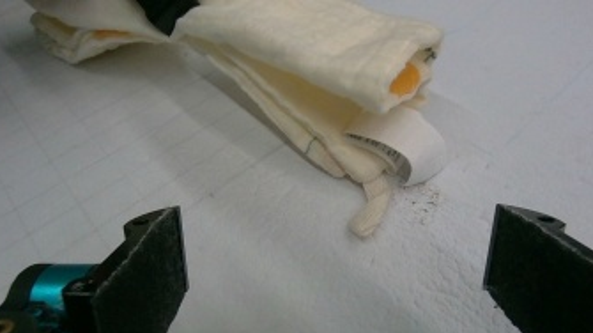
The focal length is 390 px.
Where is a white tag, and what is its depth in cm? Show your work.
Position in the image: (395, 133)
Endpoints: (384, 159), (420, 115)
Apparent size = √((420 − 384)² + (159 − 115)²) = 57 px
Physical size ≈ 2.5 cm
Distance from the camera = focal length × physical size / apparent size = 390 × 2.5 / 57 = 17.1 cm
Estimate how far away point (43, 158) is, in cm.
19.8
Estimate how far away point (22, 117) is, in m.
0.221
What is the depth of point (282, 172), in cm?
17.8
